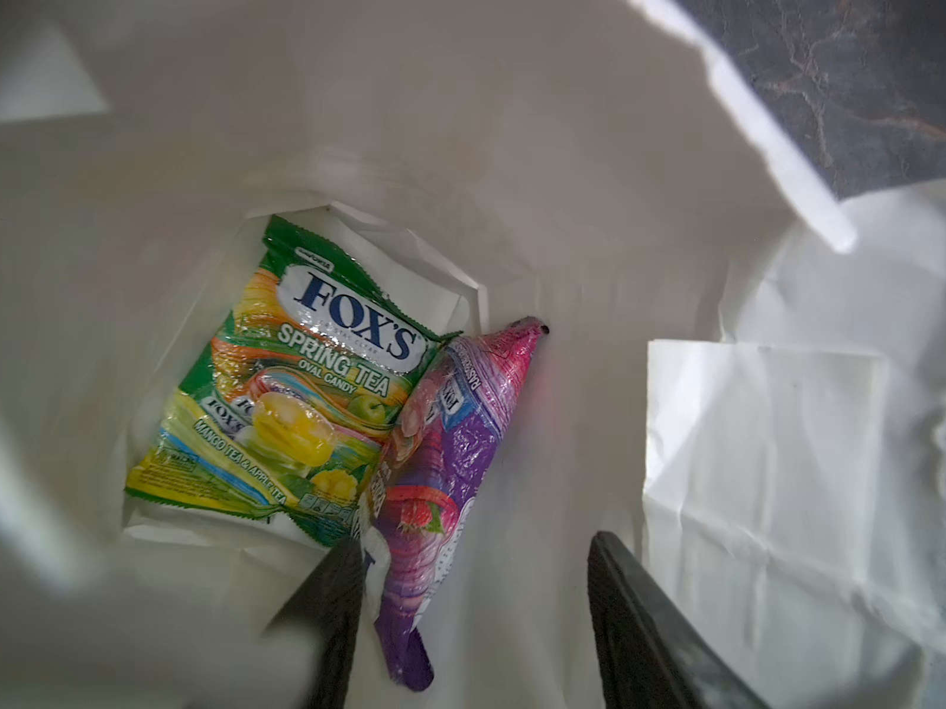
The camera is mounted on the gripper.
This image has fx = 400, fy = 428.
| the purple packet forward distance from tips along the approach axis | 6 centimetres. |
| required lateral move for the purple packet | Left. |
